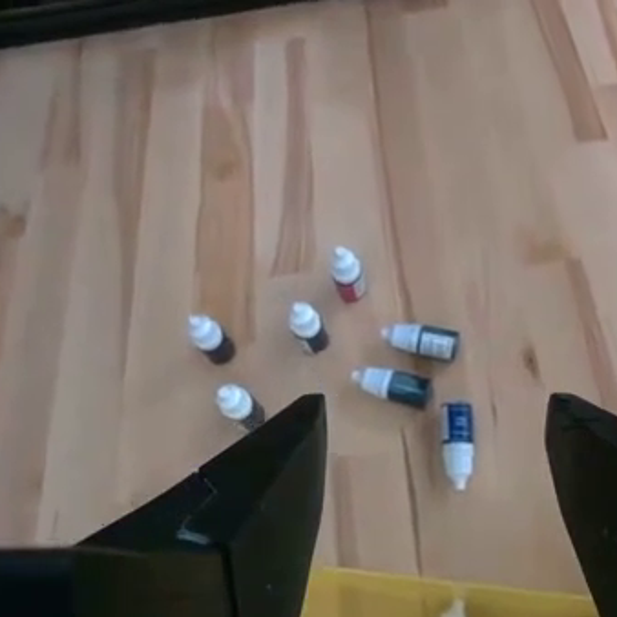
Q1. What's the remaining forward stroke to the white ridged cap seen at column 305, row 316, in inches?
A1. 9.2

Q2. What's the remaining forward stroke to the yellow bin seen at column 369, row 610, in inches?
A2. 5.7

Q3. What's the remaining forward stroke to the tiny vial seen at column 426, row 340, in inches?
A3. 9.3

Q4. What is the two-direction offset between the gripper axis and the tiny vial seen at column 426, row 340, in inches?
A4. right by 0.4; down by 3.1

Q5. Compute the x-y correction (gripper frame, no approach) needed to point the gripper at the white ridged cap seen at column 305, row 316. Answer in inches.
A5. left by 2.4; down by 2.5

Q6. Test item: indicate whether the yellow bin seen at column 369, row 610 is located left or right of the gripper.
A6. left

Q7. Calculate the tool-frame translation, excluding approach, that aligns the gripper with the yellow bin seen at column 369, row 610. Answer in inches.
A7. left by 0.9; down by 7.8

